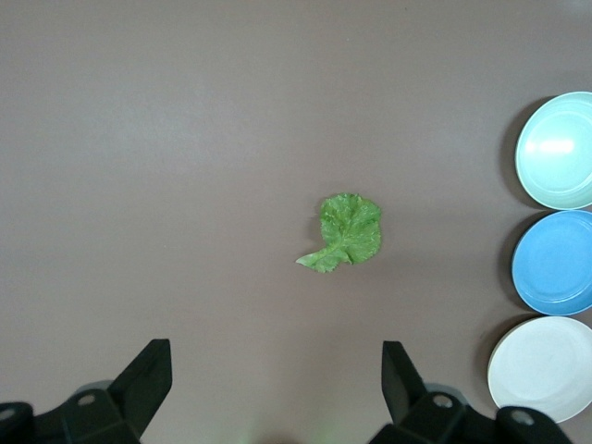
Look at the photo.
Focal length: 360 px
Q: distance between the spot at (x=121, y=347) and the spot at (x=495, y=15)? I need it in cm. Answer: About 88 cm
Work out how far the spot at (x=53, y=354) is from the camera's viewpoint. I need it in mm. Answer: About 669 mm
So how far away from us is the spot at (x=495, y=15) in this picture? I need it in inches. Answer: About 23 in
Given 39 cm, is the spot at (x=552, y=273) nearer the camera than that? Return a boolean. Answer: False
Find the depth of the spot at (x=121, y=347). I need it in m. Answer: About 0.67 m
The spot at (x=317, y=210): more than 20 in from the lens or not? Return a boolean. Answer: True
